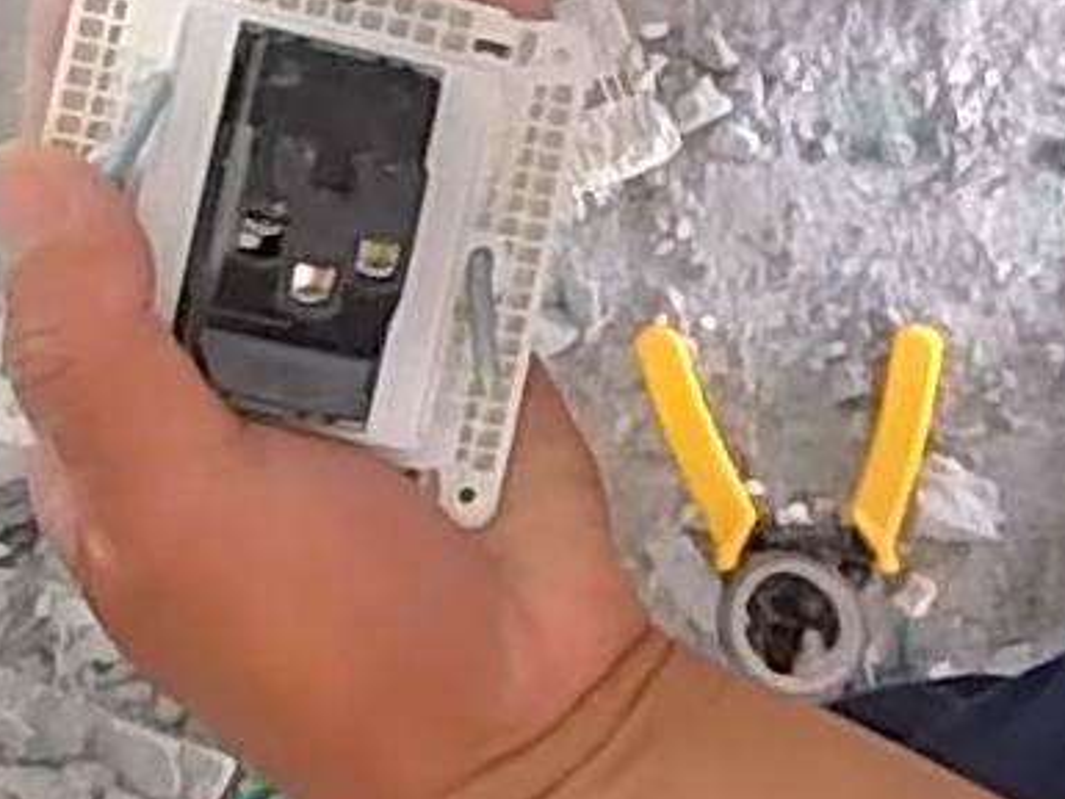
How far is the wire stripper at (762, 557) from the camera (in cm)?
64.9
